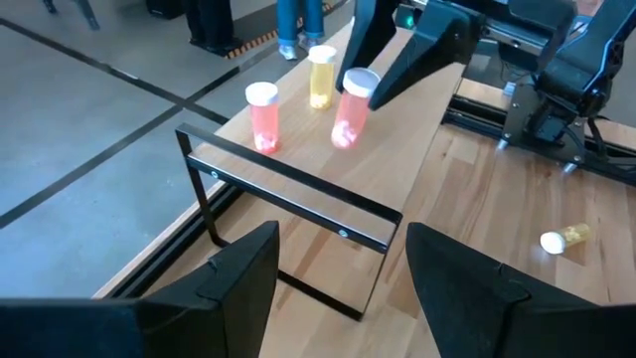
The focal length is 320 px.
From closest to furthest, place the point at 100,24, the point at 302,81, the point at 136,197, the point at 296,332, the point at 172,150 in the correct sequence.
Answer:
the point at 296,332
the point at 302,81
the point at 136,197
the point at 172,150
the point at 100,24

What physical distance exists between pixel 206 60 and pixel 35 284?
1751 mm

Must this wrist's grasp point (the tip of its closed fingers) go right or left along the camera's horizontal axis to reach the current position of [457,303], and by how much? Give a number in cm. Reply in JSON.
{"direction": "right", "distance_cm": 2.3}

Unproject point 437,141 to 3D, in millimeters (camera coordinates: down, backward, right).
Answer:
(-70, -560, 205)

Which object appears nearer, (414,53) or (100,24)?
(414,53)

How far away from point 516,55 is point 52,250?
165.3 centimetres

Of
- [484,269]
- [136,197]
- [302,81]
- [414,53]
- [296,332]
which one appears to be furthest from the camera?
[136,197]

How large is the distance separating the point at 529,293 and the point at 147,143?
193.1 centimetres

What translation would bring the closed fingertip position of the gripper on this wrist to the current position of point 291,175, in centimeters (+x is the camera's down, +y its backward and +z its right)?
(-2.4, -14.1, -3.2)

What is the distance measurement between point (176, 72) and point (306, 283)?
2276 millimetres

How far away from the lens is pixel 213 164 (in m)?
0.294

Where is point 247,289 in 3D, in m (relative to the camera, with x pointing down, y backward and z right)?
(0.024, -0.071, -0.016)

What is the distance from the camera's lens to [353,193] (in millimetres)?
234

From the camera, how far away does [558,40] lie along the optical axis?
0.673 ft

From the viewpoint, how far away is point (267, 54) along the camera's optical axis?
2.476 meters

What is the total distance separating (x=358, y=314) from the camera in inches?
13.78

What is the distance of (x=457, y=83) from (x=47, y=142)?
2.067 metres

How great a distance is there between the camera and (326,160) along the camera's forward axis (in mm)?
303

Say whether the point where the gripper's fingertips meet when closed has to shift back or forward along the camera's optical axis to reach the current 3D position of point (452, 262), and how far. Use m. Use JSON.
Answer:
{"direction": "back", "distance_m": 0.032}

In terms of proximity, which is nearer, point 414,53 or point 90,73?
point 414,53

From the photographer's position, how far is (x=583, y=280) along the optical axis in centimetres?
39.0

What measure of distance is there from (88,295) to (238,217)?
111.5 cm

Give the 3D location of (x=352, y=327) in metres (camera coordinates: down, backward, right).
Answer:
(0.156, -0.343, 0.035)

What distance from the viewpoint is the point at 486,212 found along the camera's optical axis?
45.8 cm

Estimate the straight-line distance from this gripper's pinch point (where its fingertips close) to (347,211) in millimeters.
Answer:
152

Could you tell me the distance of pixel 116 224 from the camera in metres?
1.370
